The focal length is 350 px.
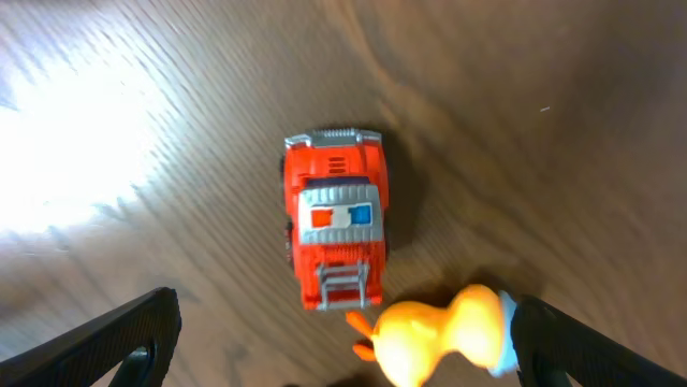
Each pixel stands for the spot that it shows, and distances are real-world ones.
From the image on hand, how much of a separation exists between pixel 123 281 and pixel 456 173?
240 mm

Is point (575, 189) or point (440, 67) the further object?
point (575, 189)

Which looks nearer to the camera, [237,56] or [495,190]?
[237,56]

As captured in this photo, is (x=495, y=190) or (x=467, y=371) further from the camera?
(x=467, y=371)

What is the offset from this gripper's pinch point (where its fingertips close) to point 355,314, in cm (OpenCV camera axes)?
(1.2, 5.6, 16.4)

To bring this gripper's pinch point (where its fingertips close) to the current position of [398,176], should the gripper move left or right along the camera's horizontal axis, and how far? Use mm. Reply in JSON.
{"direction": "right", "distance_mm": 39}

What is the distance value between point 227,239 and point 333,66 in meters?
0.132

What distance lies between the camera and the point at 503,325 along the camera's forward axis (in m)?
0.221

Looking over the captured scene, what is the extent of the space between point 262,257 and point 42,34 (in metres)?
0.182

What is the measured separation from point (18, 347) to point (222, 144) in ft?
0.717

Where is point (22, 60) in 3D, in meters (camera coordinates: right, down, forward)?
(-0.182, -0.075, 0.198)

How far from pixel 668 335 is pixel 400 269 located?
23.9cm

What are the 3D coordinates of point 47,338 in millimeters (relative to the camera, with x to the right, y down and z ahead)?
(-214, 107, 252)

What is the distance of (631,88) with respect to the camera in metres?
0.223

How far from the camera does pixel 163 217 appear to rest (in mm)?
229

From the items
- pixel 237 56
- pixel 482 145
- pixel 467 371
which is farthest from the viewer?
pixel 467 371

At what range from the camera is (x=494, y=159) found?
23.0 cm

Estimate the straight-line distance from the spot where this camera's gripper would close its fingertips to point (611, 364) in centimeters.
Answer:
5.9

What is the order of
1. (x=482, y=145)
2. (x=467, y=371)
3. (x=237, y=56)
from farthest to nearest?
(x=467, y=371) > (x=482, y=145) > (x=237, y=56)

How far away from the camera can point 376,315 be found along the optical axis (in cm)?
26.1

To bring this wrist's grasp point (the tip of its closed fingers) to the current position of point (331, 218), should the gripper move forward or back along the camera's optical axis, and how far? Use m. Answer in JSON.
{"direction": "forward", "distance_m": 0.068}

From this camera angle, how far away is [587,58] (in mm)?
215

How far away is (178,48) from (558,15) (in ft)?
0.743

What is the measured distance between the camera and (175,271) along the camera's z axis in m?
0.241

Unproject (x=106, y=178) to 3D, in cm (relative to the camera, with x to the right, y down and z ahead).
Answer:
(-14.8, -0.8, 22.0)

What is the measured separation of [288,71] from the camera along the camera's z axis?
208 millimetres

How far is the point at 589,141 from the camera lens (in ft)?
0.759
